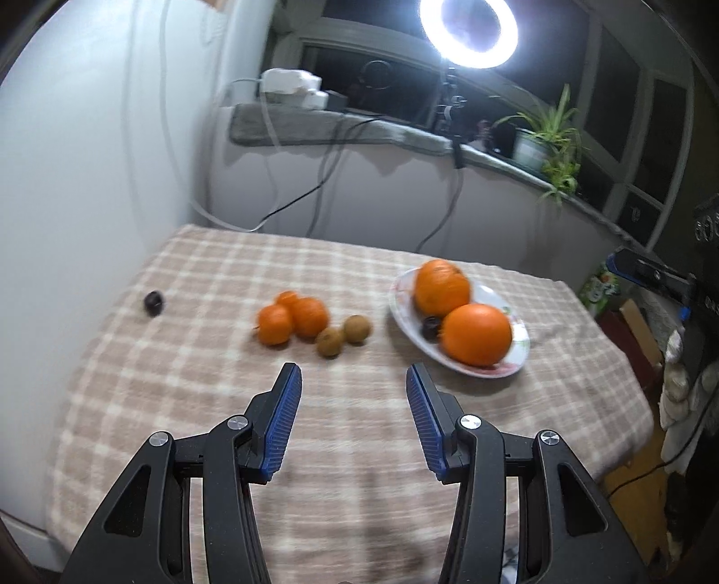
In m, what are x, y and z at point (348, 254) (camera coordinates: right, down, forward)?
(-0.008, -0.065, 0.406)

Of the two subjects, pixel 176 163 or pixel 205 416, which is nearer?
pixel 205 416

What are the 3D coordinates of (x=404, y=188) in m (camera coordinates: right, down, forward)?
(0.103, -0.228, 0.536)

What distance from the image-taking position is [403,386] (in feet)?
0.797

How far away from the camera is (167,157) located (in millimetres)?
300

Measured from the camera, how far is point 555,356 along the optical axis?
1.050 ft

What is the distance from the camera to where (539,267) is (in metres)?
0.692

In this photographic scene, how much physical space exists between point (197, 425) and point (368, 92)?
1.334m

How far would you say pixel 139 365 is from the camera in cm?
18.9

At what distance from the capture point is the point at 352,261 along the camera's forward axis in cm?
39.4

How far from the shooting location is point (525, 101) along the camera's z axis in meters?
0.968

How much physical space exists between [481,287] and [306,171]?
382 millimetres

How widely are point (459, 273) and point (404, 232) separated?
1.067 ft

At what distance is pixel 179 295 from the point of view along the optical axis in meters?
0.271

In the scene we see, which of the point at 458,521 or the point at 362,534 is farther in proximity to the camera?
the point at 362,534

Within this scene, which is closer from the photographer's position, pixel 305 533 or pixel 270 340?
pixel 305 533

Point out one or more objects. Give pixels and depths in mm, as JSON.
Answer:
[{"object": "counter", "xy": [359, 431], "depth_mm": 201}]

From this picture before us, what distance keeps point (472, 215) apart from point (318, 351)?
511 mm
